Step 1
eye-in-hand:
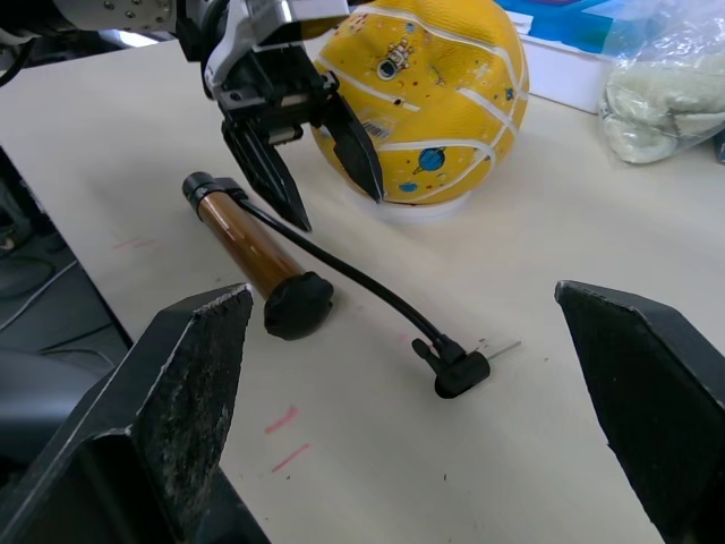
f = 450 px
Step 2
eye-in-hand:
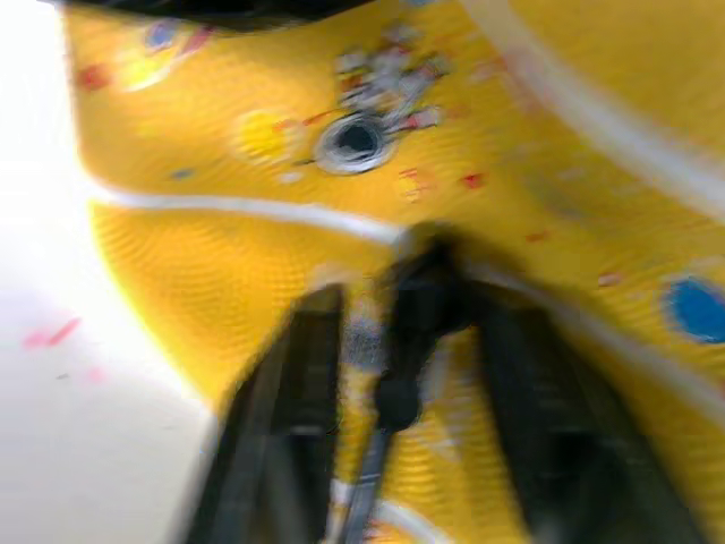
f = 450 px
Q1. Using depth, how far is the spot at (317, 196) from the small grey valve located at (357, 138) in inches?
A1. 0.6

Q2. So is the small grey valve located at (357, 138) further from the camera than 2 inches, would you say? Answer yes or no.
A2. Yes.

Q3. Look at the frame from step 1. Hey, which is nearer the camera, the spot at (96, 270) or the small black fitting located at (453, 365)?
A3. small black fitting located at (453, 365)

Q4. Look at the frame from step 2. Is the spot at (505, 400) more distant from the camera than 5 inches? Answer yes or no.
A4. No.

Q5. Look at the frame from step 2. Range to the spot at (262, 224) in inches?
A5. 4.1

